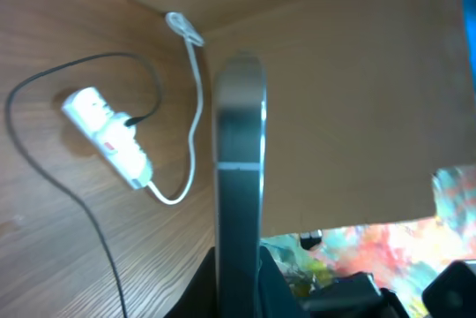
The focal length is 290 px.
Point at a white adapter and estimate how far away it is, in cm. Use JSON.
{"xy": [100, 123], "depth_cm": 46.6}
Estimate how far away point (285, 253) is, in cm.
245.8
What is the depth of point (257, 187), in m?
0.06
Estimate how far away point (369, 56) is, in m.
0.87
